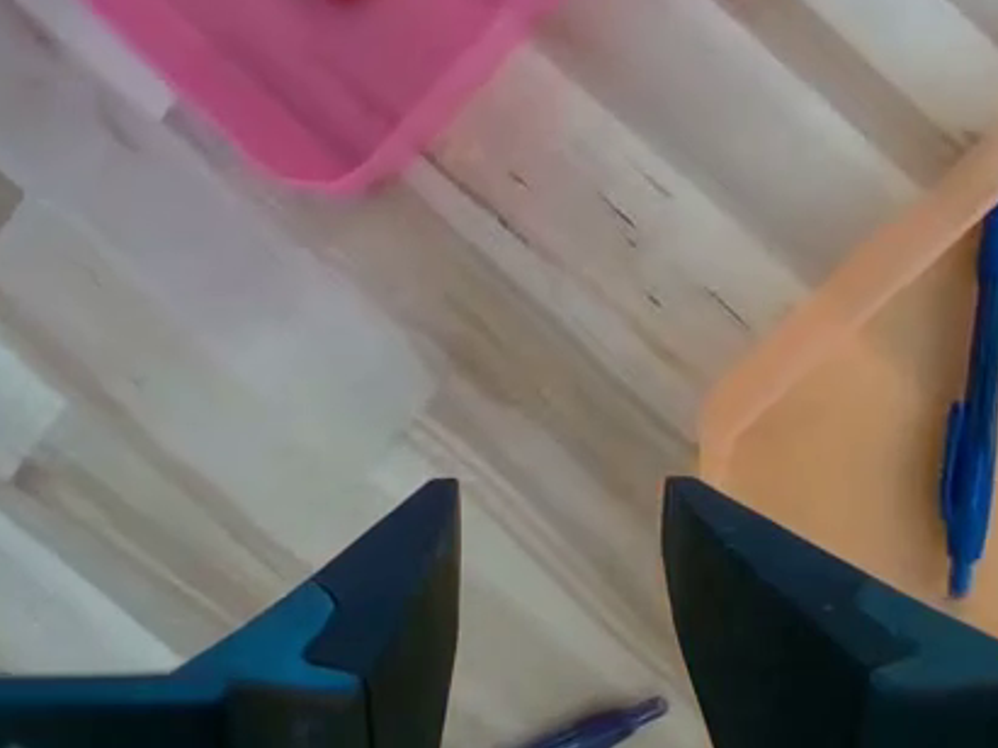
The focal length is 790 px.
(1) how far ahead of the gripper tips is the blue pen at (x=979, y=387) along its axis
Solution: 0.126 m.
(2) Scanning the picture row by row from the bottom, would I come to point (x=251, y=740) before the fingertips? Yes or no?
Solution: Yes.
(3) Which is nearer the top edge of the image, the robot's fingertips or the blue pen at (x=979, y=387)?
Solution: The blue pen at (x=979, y=387).
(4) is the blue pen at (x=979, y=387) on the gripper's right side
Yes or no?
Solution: Yes.
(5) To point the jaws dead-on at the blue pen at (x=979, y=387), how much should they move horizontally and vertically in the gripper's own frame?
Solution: 0.135 m to the right and 0.031 m down.
